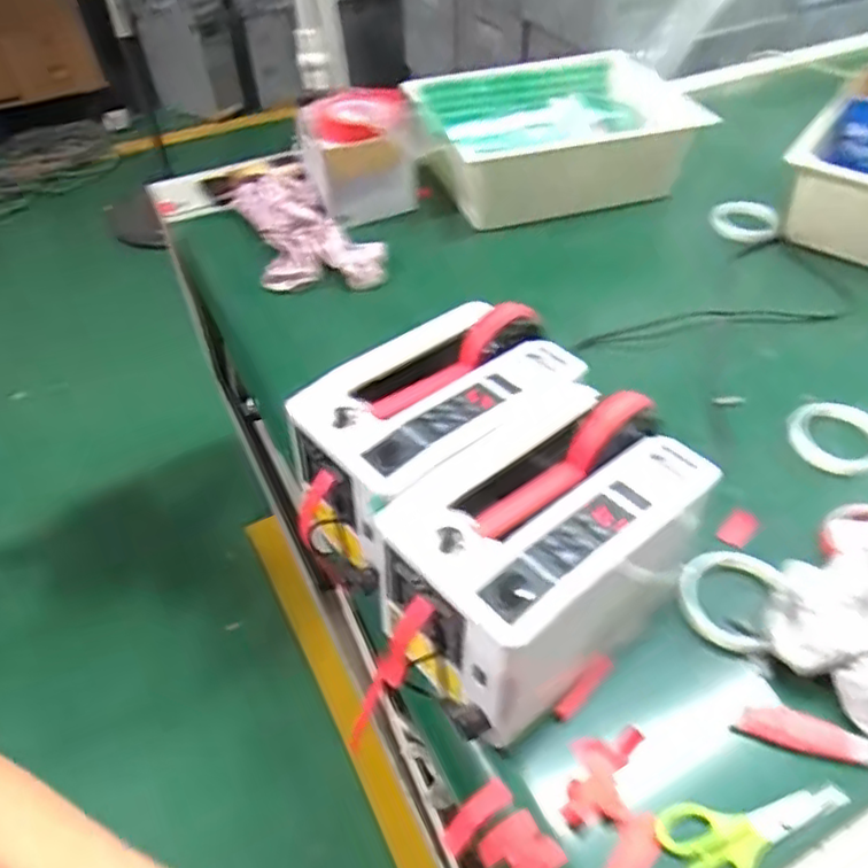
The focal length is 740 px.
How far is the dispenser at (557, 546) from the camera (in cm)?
54.8
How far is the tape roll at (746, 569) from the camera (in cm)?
59.5
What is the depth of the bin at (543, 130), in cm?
112.5
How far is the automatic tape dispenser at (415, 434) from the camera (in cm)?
61.8
